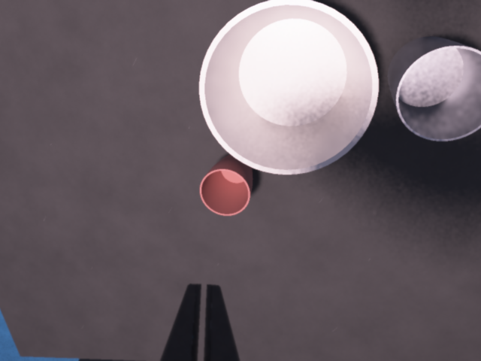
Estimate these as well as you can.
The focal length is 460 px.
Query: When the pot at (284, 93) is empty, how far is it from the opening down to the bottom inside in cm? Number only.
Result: 7.7
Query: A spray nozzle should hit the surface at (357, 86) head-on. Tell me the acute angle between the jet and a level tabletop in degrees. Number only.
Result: 13
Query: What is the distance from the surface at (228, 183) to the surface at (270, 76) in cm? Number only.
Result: 12.6
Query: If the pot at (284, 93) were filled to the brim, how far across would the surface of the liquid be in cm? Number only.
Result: 13.6
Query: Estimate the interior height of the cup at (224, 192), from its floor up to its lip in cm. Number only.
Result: 6.1
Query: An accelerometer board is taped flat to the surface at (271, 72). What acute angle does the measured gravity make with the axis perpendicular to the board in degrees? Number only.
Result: 0
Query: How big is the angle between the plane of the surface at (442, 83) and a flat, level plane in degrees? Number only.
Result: 0
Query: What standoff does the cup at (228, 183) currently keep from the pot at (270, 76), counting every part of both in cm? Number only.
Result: 2.3
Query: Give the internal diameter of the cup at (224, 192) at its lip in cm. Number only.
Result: 4.7
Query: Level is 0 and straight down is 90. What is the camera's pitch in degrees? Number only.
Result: 64
